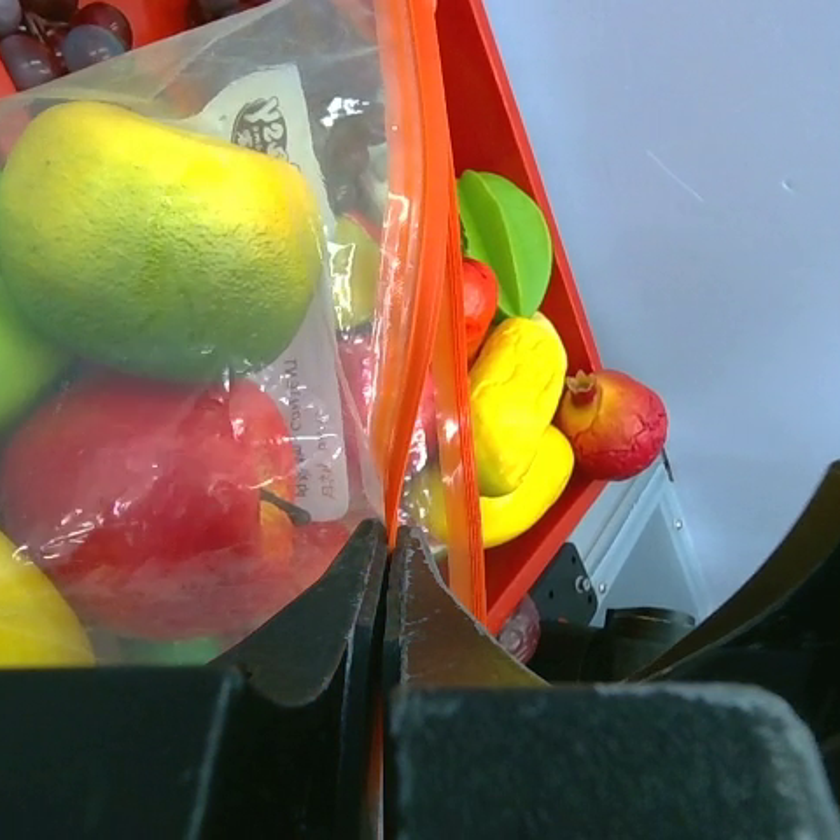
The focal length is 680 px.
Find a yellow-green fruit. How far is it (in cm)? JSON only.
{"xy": [517, 375], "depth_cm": 33.4}
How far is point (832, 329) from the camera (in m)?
0.537
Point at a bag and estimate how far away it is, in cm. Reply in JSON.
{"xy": [147, 333], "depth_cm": 17.0}
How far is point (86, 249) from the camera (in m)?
0.162
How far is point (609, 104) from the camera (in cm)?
53.9
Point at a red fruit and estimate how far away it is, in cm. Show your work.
Pixel: (611, 415)
Edges: (595, 479), (626, 375)
Size in the image = √((626 - 595)² + (479 - 375)²) = 109 px
Physical size ≈ 6.5 cm
Distance = focal length · physical size / size in the image = 680 · 6.5 / 109 = 40.6 cm
